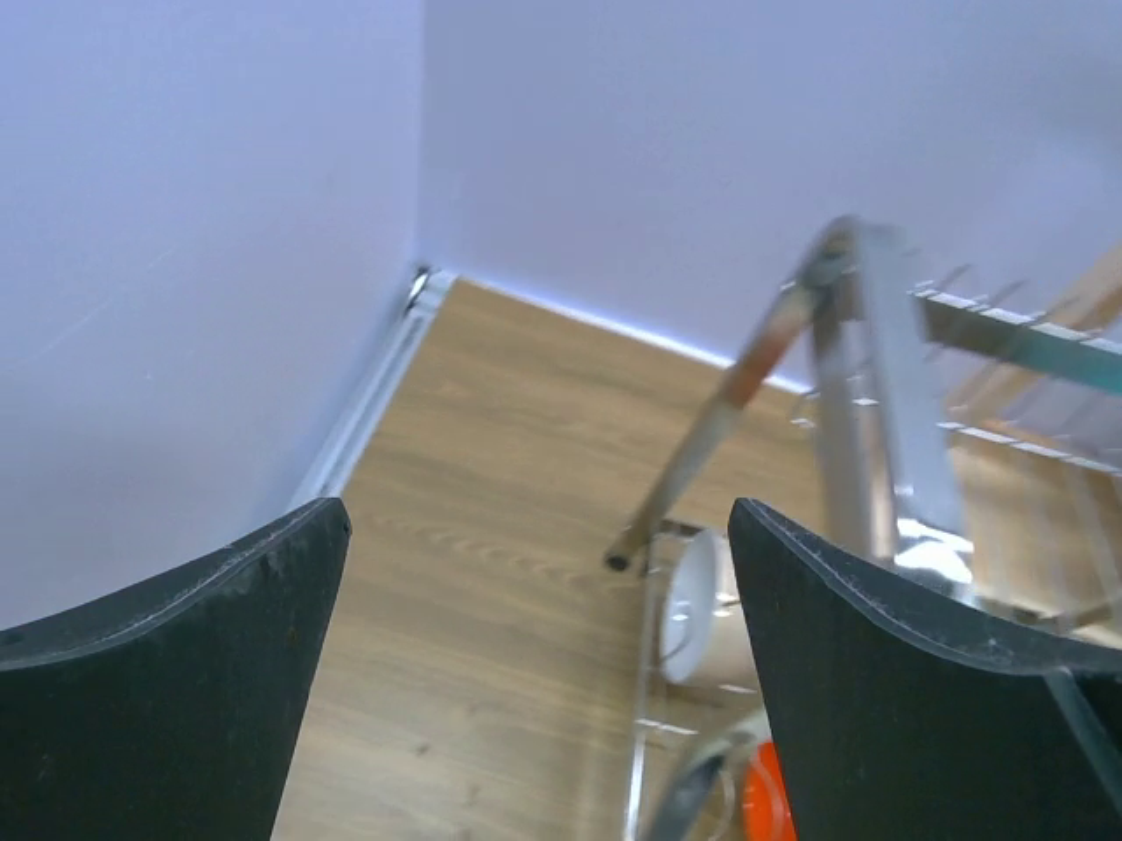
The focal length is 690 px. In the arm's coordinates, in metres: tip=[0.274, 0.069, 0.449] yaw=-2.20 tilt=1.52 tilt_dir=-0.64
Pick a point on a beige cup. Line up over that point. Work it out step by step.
Beige cup: pixel (723, 652)
Spot straight below the gripper: (435, 809)
Offset right in the image ~ 0.181 m
Offset up in the image ~ 0.085 m
Image right, in the arm's axes = (cos(yaw), sin(yaw)) = (cos(-2.20), sin(-2.20)) = (-0.589, -0.808)
Image up, in the arm's axes = (-sin(yaw), cos(yaw)) = (0.808, -0.589)
Move = offset right * image right + offset up * image up = 0.181 * (-0.589, -0.808) + 0.085 * (0.808, -0.589) = (-0.038, -0.196) m
New position = tip + move = (0.274, 0.069) + (-0.038, -0.196) = (0.236, -0.127) m
Distance to move = sqrt((-0.038)**2 + (-0.196)**2) = 0.200 m
Lined up before the move (within 0.02 m)? 0.200 >= 0.02, so no
